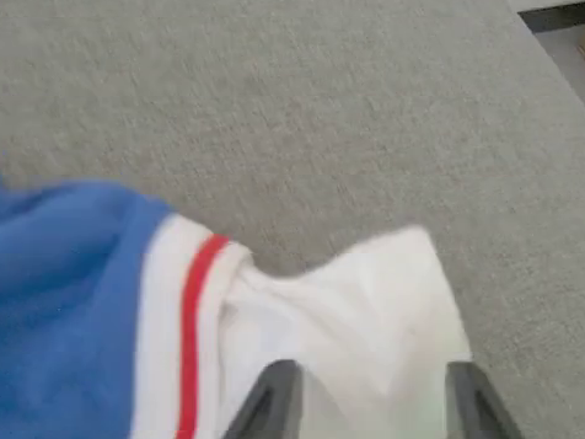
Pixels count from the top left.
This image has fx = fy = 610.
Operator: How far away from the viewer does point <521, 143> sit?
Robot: About 8.4 in.
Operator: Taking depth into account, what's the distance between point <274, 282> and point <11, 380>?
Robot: About 2.6 in.
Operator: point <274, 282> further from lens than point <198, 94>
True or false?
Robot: False.
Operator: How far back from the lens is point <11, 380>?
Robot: About 5.8 in.
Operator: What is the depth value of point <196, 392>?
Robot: About 5.5 in.
